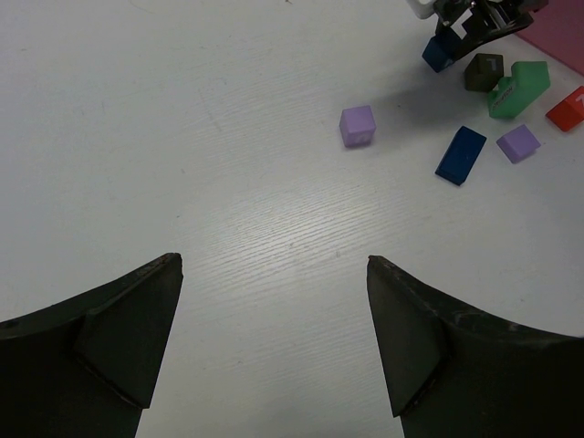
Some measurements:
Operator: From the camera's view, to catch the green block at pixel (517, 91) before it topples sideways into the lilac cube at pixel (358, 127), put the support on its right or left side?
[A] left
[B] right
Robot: [A]
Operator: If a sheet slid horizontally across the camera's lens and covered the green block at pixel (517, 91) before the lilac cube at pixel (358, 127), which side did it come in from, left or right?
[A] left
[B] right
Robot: [B]
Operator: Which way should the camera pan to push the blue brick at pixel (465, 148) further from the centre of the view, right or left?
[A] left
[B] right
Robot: [A]
